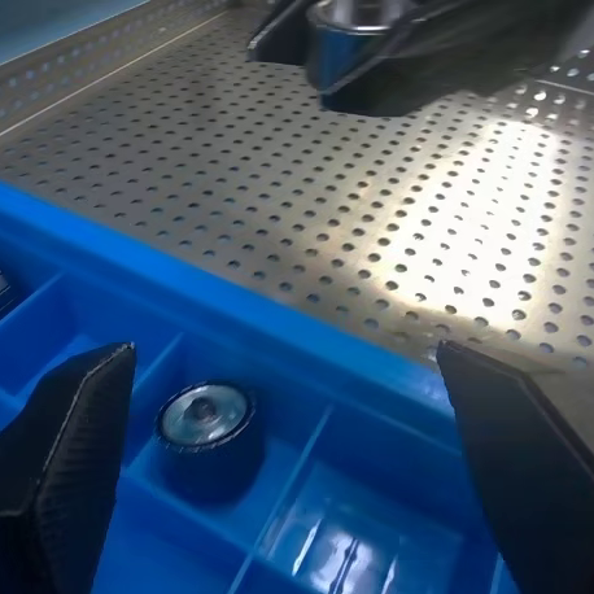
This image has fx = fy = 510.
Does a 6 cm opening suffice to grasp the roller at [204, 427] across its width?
yes

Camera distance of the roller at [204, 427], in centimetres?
Maybe 16.4 cm.

